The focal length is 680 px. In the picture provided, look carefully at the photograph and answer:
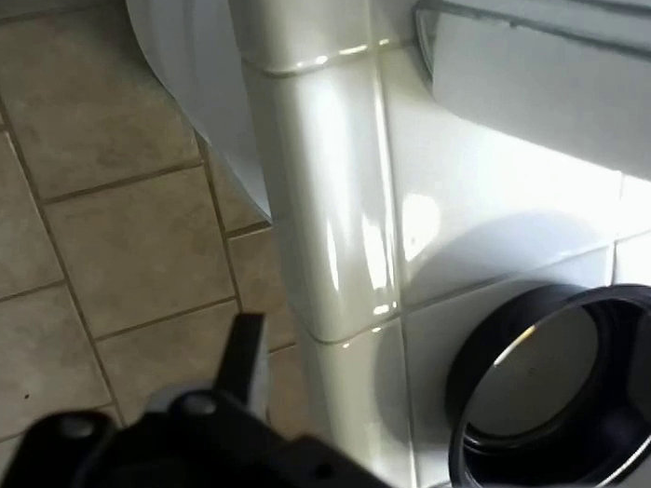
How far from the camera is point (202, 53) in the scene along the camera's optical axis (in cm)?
61.3

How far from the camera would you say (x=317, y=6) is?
30.9 centimetres

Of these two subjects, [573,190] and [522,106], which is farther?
[573,190]

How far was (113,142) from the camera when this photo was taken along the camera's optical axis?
1209mm

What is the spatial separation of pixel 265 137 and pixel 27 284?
3.438 feet

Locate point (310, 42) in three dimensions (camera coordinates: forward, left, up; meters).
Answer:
(0.314, 0.007, 0.092)

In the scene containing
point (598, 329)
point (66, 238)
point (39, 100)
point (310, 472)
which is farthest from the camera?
point (66, 238)

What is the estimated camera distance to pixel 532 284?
434mm

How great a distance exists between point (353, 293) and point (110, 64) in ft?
3.022

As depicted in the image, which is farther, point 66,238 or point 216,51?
point 66,238

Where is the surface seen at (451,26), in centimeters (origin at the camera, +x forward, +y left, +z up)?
(31.0, -5.6, 9.8)

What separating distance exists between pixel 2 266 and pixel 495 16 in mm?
1148

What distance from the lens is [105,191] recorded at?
4.056 feet

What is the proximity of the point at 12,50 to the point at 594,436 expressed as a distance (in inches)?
40.27

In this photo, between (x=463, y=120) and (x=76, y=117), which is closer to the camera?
(x=463, y=120)

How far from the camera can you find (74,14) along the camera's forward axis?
1105mm

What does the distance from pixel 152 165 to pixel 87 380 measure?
0.468m

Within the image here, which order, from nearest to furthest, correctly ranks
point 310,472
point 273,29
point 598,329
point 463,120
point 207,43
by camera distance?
point 310,472
point 273,29
point 463,120
point 598,329
point 207,43

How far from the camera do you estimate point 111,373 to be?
1.386 m

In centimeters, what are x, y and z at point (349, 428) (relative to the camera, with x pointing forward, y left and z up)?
(42.3, -1.5, -11.6)

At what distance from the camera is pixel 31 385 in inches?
52.44

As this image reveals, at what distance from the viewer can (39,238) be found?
1228 mm

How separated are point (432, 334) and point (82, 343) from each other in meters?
1.075
